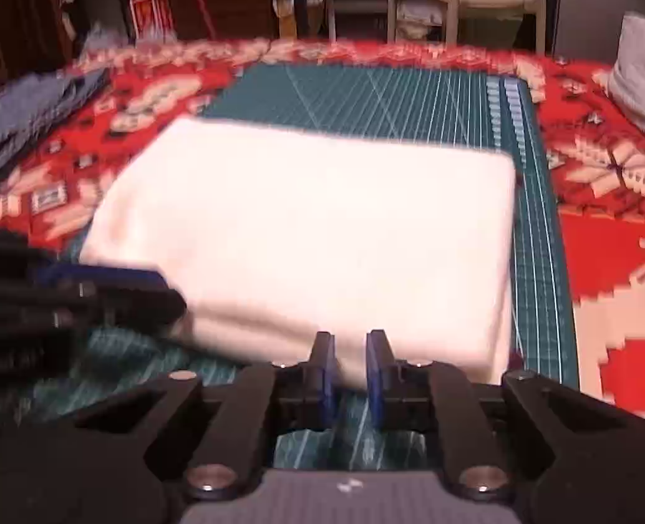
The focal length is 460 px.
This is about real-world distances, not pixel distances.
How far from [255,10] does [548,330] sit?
184.5 centimetres

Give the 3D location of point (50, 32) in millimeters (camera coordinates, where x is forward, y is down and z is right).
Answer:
(1771, -1079, -1343)

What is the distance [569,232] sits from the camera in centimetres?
24.5

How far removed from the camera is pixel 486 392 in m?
0.091

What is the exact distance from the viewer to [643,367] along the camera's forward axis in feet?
0.567

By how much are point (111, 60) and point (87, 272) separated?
1.884 ft

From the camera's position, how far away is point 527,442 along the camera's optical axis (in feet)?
0.227

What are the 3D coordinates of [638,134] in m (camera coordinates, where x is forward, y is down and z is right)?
(0.323, -0.107, 0.273)

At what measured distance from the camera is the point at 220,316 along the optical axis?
184 millimetres

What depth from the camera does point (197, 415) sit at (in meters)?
0.082

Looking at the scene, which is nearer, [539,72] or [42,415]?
[42,415]

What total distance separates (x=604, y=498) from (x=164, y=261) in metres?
0.190

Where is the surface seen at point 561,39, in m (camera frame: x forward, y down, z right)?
(1.370, -0.791, 0.855)

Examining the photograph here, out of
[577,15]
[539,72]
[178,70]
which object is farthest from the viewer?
[577,15]

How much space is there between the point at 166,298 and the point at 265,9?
5.939ft

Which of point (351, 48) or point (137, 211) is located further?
point (351, 48)

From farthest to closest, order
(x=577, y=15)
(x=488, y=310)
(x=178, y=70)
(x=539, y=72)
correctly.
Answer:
(x=577, y=15)
(x=178, y=70)
(x=539, y=72)
(x=488, y=310)

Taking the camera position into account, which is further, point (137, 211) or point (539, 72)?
point (539, 72)

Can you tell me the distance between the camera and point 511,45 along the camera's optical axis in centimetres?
147.2

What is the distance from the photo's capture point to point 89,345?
0.700 feet

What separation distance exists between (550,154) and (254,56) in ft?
1.206

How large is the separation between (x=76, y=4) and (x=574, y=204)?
7.632 ft

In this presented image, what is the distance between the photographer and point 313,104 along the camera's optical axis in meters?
0.393
